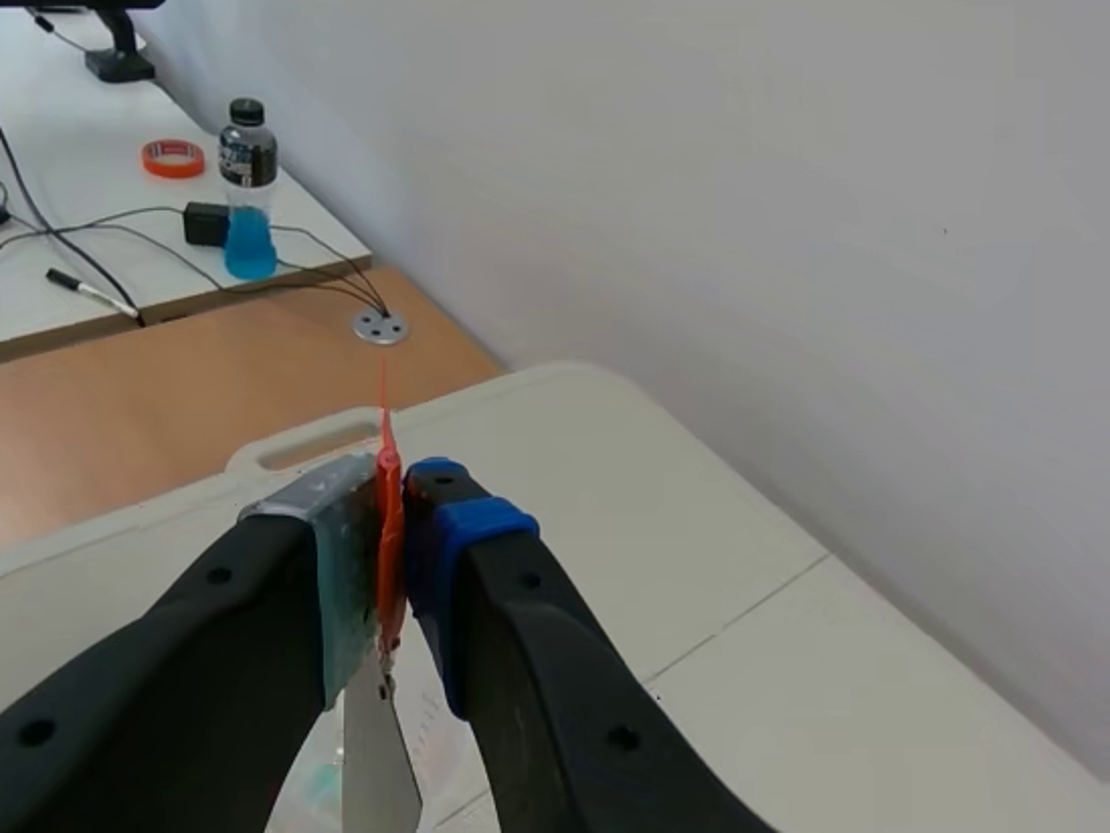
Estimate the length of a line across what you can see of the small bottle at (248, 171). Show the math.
Real size: about 23.6 cm
Edges: (248, 100), (248, 280)
Size in pixels = 280 - 100 = 180 px
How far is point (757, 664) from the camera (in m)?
0.51
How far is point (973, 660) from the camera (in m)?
0.68
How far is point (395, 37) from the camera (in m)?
0.99
